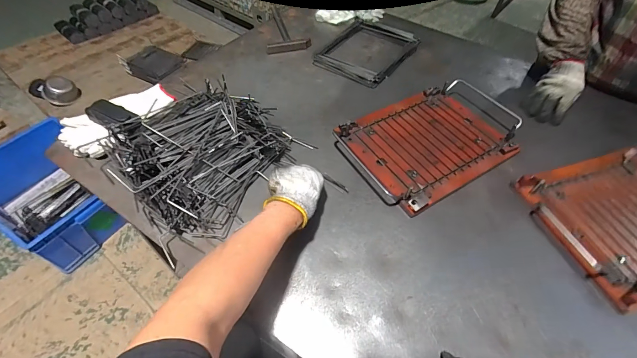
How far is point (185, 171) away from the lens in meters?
0.53

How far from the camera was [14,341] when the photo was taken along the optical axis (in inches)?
40.49

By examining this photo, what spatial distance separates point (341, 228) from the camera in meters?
0.53

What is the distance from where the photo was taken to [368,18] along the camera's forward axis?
3.216 feet

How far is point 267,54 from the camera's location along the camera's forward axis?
0.84m

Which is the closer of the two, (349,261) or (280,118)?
(349,261)

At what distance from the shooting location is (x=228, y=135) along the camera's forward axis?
0.58 meters

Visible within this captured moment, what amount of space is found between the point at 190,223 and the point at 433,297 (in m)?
0.40

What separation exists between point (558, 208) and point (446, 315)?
0.989ft

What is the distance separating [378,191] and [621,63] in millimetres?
691

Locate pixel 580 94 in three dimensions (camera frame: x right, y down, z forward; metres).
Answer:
(0.608, -0.197, 0.722)

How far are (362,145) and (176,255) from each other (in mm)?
388

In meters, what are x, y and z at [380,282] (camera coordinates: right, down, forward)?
(0.095, 0.157, 0.473)

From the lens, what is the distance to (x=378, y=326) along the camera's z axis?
438 mm

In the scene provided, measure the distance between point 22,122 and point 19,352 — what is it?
3.611 ft

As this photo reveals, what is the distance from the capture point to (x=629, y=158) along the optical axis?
626mm

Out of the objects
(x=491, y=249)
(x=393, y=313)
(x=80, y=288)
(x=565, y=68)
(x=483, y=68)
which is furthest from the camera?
(x=80, y=288)

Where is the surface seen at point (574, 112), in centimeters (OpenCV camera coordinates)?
(58.4, -15.3, 71.0)

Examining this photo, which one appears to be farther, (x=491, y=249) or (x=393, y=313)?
(x=491, y=249)

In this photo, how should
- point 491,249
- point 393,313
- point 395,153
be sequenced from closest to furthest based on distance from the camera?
point 393,313 → point 491,249 → point 395,153

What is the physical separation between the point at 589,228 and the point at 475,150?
22.6 centimetres

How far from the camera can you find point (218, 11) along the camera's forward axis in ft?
7.40

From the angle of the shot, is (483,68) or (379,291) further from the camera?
(483,68)
